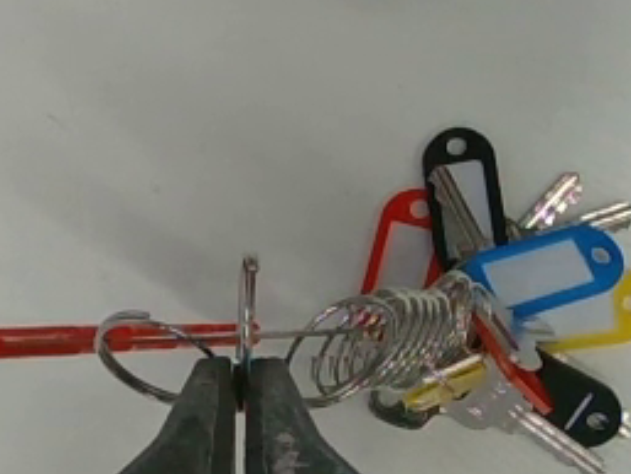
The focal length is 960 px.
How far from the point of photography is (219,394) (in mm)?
122

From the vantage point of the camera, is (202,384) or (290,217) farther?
(290,217)

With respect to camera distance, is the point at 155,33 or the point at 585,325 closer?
the point at 585,325

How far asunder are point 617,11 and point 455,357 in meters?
0.133

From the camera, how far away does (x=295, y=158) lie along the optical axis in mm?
307

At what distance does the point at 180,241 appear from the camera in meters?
0.309

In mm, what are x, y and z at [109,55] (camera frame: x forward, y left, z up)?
(320, 70, 61)

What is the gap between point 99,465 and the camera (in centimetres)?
30.3

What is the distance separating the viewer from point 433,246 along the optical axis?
295 mm

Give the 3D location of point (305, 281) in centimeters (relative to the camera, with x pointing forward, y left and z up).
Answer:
(30.2, 0.3, -1.4)

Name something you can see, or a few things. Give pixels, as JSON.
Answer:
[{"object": "thin wire keyring", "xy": [249, 305]}, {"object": "red strap", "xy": [45, 340]}]

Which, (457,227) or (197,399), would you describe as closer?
(197,399)

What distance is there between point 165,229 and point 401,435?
99 mm

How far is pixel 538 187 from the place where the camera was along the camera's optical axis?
29.6 cm

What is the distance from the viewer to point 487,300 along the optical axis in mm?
261

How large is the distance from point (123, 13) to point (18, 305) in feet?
0.343

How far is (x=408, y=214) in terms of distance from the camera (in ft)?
0.981

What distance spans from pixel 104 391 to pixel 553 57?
176mm
